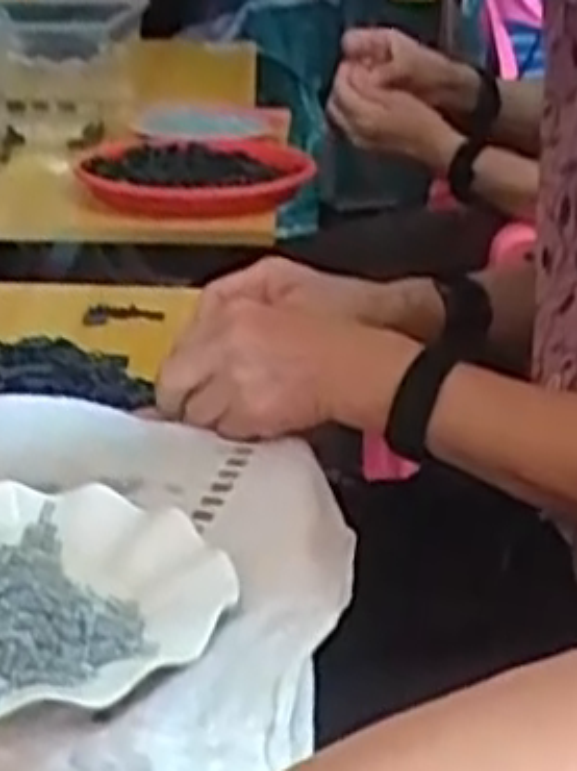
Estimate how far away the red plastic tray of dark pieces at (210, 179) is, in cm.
144.3
